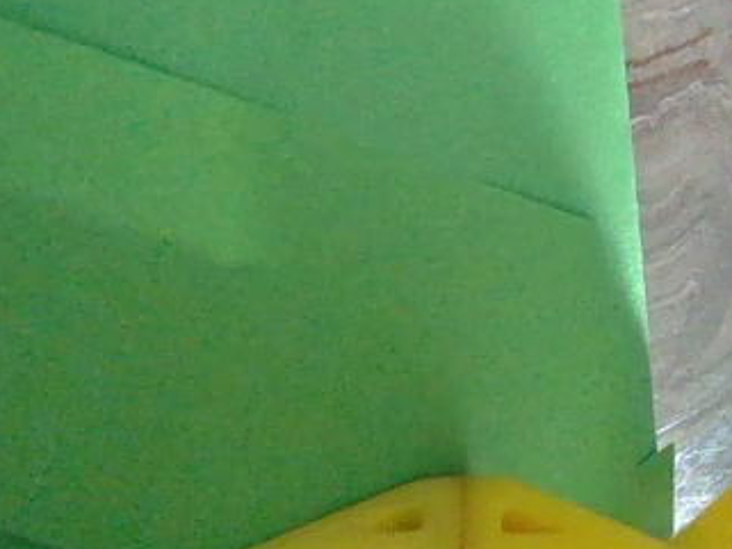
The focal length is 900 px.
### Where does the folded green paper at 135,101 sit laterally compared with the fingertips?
Left 2.1 cm

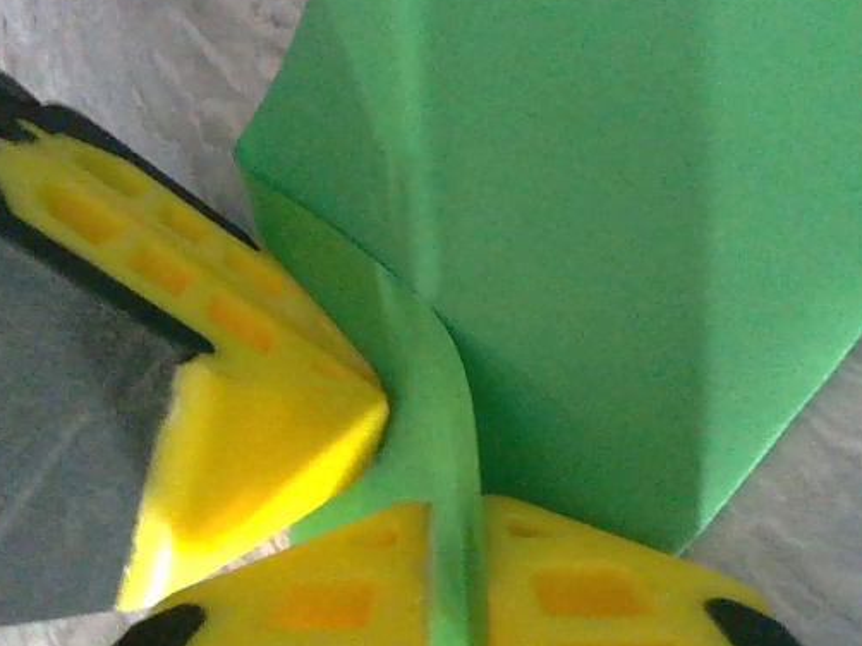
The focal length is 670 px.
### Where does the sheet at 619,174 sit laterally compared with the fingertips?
Right 2.0 cm

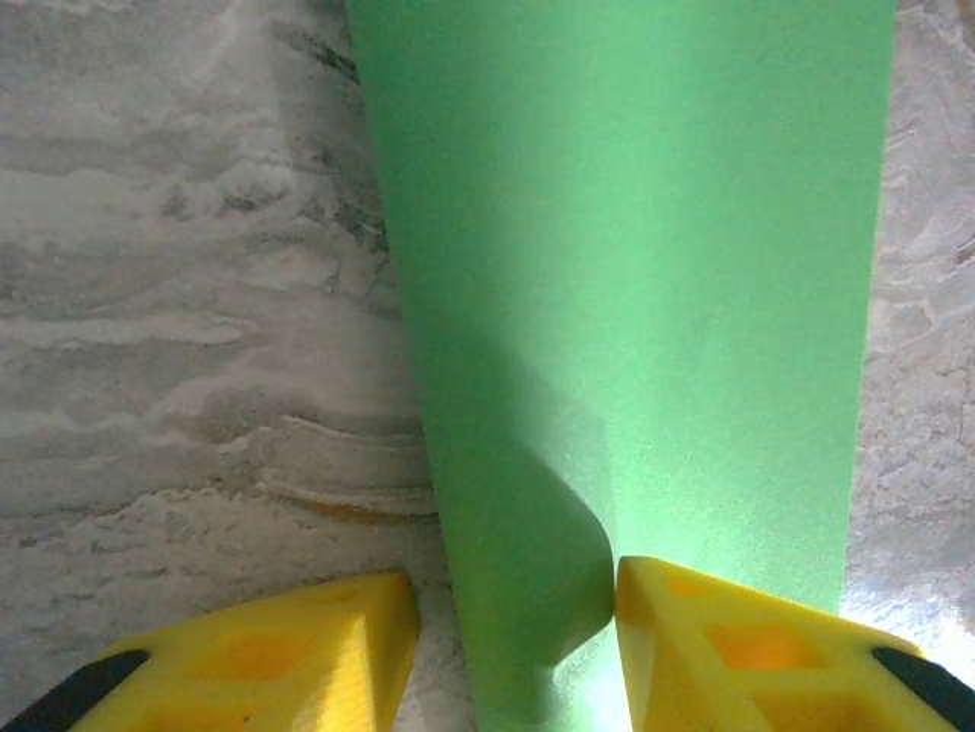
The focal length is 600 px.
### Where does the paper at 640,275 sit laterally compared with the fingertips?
Right 2.0 cm

